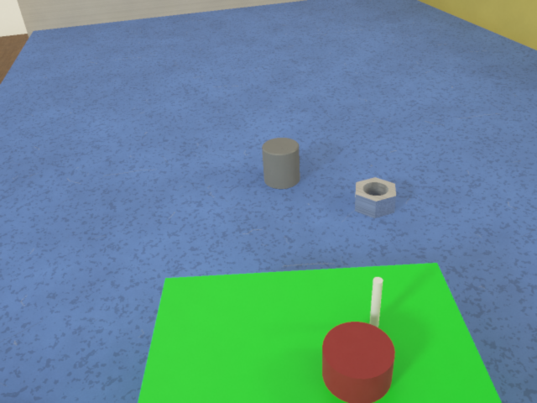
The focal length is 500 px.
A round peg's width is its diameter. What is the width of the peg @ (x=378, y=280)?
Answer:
0.004 meters
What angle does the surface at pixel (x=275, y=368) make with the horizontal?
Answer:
0 deg
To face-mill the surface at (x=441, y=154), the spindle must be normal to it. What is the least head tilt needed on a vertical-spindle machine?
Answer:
0 deg
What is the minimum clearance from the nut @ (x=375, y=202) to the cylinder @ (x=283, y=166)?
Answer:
0.056 meters
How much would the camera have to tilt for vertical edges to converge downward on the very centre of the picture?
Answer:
56 deg
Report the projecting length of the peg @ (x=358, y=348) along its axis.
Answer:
0.017 meters
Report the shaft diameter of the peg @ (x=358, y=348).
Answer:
0.030 meters
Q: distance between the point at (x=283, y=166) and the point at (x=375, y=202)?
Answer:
0.088 meters
